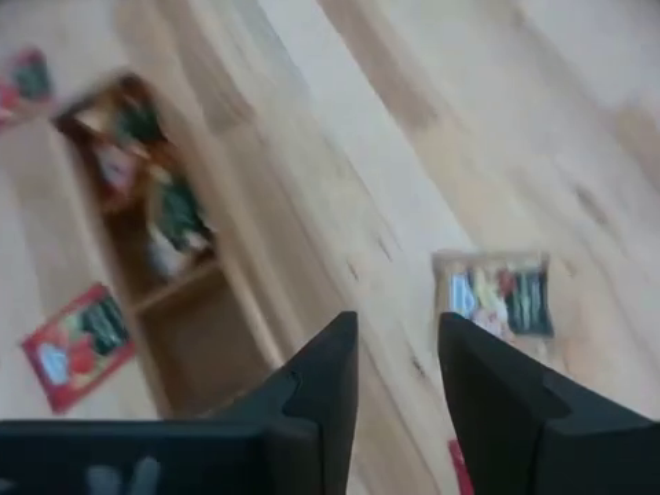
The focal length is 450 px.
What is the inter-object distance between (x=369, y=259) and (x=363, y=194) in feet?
0.161

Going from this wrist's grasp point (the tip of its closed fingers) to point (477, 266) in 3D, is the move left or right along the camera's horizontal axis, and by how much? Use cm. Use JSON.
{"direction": "right", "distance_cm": 8.2}

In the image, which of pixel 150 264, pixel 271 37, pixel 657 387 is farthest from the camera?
pixel 271 37

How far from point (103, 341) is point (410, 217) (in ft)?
0.785

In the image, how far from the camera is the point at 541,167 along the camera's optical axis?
30.2 cm

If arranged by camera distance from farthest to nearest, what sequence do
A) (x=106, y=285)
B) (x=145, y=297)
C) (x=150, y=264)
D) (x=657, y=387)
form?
(x=106, y=285) → (x=150, y=264) → (x=145, y=297) → (x=657, y=387)

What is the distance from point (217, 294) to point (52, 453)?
0.284 meters

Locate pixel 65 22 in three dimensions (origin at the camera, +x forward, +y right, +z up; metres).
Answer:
(0.446, -0.256, 0.219)

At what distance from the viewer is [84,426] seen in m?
0.037

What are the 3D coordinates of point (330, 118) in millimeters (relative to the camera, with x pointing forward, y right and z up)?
(350, 1, 101)

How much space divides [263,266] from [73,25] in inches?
12.76

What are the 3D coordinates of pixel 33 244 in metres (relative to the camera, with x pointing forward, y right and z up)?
(0.375, -0.241, 0.003)

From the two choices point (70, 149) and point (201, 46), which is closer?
point (70, 149)

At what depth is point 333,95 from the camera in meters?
0.356

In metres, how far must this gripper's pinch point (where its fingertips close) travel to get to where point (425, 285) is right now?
0.195

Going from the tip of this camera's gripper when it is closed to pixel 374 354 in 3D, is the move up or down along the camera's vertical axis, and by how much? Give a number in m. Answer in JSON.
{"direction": "down", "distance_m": 0.051}

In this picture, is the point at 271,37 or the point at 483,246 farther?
the point at 271,37

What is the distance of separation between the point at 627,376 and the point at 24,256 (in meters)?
0.448

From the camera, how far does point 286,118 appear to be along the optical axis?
14.13 inches

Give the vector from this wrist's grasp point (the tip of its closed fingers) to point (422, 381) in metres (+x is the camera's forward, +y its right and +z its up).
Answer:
(0.172, 0.042, -0.066)

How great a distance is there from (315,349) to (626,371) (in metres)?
0.255

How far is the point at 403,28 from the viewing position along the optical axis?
1.180 feet

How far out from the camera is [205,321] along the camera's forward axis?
31.6 cm

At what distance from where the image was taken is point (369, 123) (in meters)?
0.342

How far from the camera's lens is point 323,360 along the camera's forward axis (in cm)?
7.8

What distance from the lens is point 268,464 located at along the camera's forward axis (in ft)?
0.122

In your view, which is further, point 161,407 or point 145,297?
point 145,297
